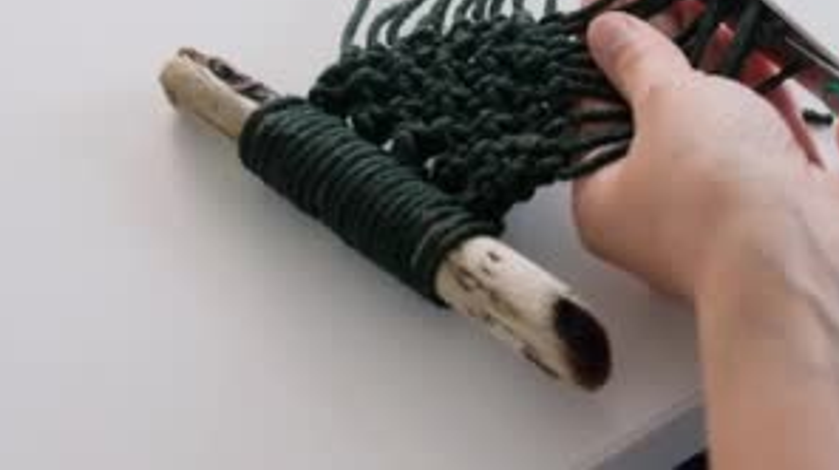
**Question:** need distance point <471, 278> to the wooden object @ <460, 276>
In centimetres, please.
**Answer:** 0.5 cm.

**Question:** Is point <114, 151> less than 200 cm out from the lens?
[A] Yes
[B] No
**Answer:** A

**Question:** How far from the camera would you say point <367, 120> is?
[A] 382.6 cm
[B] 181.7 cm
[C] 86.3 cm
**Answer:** C

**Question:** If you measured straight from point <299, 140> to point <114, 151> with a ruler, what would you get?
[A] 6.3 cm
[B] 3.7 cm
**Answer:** A

